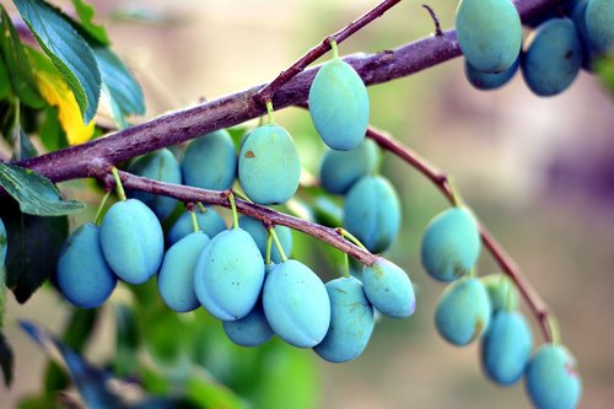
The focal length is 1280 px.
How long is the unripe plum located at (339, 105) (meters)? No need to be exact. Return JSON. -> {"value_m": 0.03}
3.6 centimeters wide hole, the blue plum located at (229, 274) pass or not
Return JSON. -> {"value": true}
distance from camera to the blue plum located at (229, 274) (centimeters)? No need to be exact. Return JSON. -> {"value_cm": 44}
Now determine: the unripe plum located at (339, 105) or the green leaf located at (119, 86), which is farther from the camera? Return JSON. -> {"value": "green leaf"}
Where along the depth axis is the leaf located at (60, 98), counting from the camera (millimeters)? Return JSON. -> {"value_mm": 540}
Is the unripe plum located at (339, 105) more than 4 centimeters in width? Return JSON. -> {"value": false}
